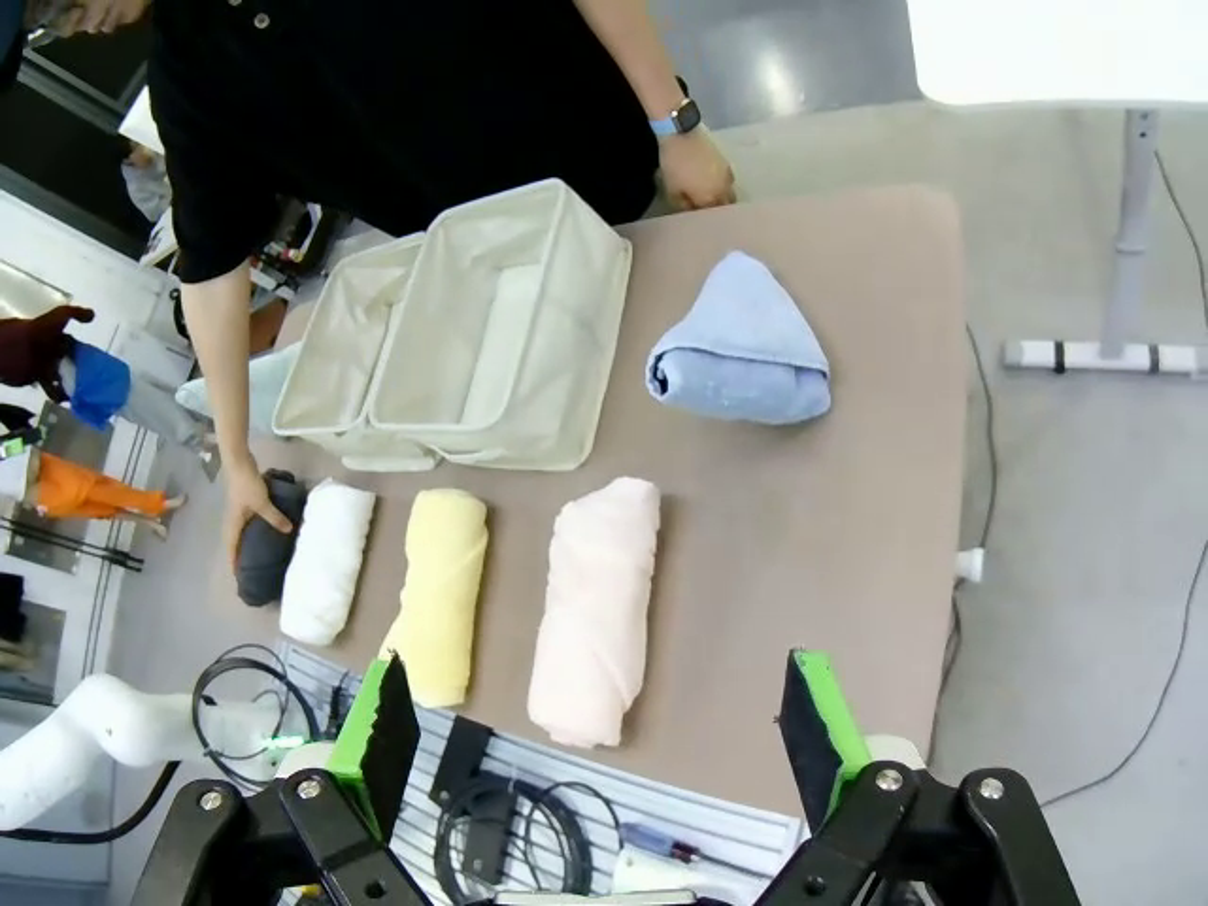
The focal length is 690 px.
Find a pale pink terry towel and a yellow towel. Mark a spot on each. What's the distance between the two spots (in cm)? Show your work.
Pale pink terry towel: pixel (589, 665), depth ≈ 56.8 cm
Yellow towel: pixel (429, 633), depth ≈ 68.2 cm
Gap across the image ≈ 16.9 cm
Depth gap = 68.2 - 56.8 = 11.4 cm
Distance = √(gap across the image² + depth gap²) = √(16.9² + 11.4²) = 20.4 cm
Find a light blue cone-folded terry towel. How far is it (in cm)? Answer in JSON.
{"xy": [744, 359], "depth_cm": 50.9}
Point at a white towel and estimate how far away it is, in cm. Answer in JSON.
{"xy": [325, 567], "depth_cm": 82.0}
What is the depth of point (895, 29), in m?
1.79
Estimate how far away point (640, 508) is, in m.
0.60
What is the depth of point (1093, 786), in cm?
98.6
